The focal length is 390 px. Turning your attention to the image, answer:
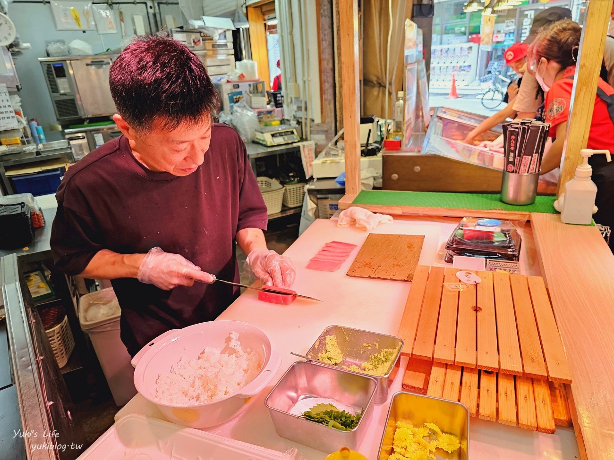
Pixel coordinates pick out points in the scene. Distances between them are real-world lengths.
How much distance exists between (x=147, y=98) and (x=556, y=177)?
216 centimetres

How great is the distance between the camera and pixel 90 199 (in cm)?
123

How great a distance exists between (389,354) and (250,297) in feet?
1.93

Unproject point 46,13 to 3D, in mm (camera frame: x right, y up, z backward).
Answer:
(-3692, 3071, -5578)

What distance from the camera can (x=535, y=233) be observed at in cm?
166

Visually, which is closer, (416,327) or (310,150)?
(416,327)

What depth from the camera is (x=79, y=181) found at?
47.7 inches

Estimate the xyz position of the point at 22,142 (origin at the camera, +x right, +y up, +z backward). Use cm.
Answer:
(-342, 106, -473)

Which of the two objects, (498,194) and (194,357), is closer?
(194,357)

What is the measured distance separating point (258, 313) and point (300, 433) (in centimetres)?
54

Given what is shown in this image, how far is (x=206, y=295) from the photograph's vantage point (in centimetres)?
155

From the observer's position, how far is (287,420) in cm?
85

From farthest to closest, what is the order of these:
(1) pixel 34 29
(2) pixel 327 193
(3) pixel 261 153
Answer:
(1) pixel 34 29 > (3) pixel 261 153 > (2) pixel 327 193

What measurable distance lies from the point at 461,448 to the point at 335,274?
83 centimetres

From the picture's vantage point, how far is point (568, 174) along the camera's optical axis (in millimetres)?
1844

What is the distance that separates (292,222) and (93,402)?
2.94 metres

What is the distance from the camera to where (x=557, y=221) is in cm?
174

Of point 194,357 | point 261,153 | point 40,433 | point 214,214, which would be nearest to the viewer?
point 40,433

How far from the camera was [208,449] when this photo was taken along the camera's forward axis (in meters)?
0.82

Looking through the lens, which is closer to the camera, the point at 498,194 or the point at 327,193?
the point at 498,194

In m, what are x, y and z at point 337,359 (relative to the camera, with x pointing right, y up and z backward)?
(0.09, -0.37, -1.12)

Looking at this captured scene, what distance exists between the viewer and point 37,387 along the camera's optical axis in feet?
3.12

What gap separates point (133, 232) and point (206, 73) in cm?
58
